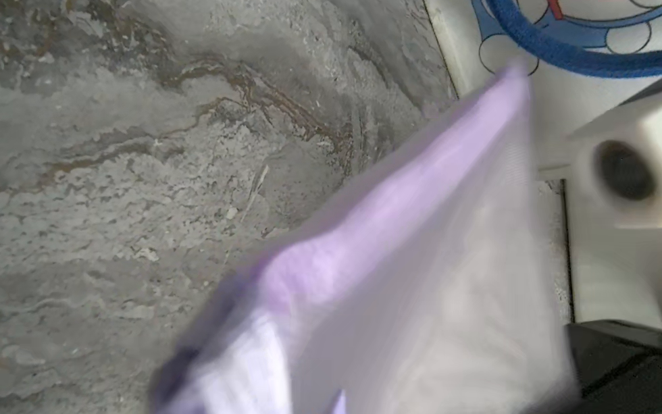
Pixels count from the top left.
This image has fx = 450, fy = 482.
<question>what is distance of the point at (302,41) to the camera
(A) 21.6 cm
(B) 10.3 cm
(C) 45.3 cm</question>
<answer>A</answer>
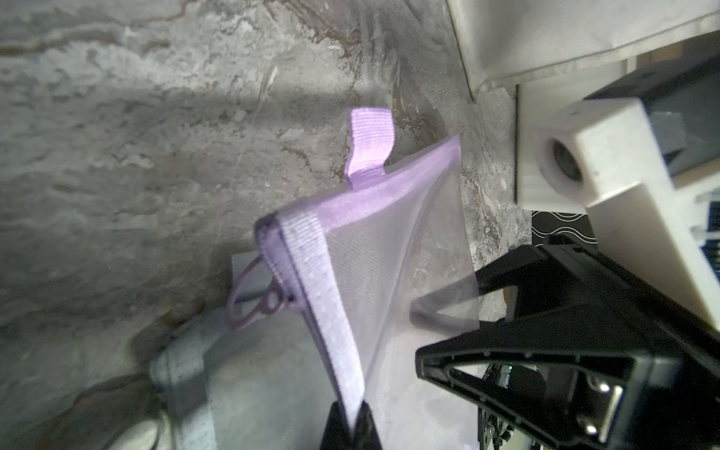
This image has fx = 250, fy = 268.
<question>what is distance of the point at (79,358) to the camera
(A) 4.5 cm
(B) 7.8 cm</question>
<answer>B</answer>
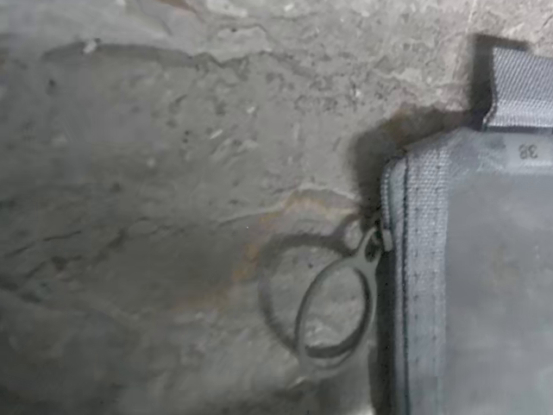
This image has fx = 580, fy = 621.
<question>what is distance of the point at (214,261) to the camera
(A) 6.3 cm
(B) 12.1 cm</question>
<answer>B</answer>
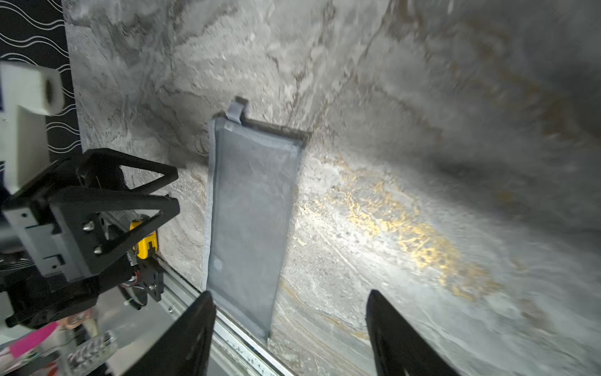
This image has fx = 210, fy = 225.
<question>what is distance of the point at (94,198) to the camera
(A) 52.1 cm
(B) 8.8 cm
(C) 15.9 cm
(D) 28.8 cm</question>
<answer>C</answer>
